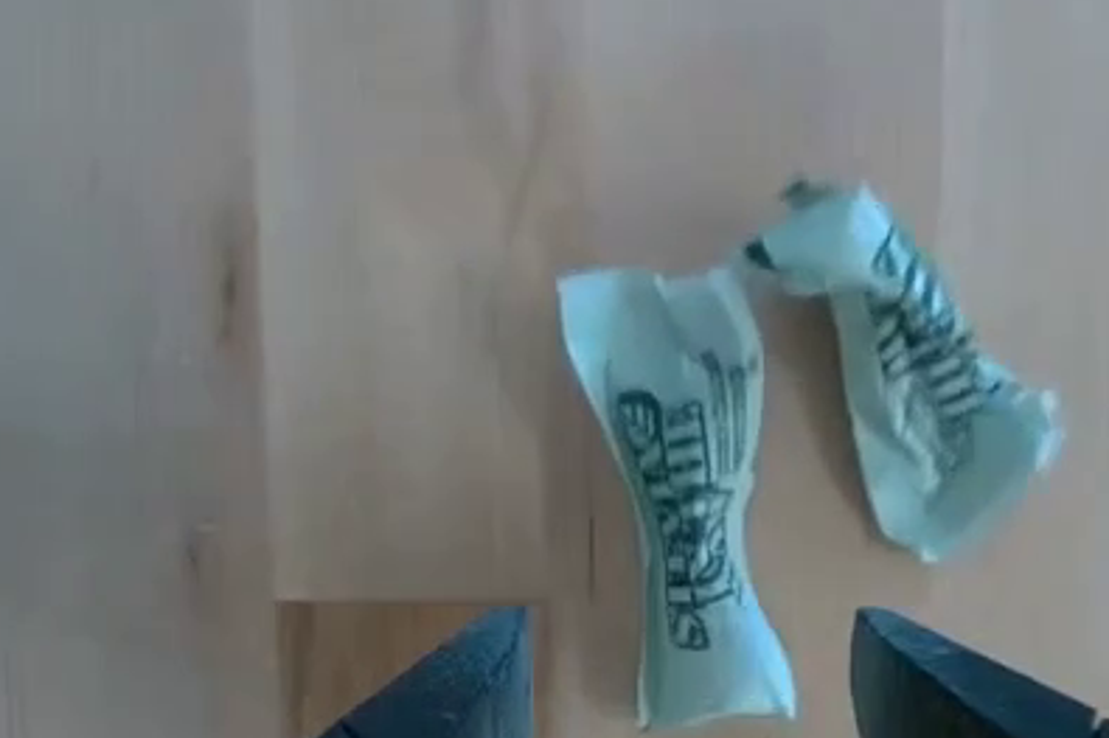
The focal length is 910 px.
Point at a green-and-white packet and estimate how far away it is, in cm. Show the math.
Pixel: (661, 332)
Edges: (656, 276), (698, 723)
Size in the image = sqrt((698 - 656)**2 + (723 - 276)**2) = 449 px
Real size ~ 5.9 cm
Depth = focal length * real size / size in the image = 910 * 5.9 / 449 = 12.0 cm
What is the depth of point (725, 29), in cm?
12.0
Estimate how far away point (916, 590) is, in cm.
12.8
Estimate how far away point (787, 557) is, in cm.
12.7
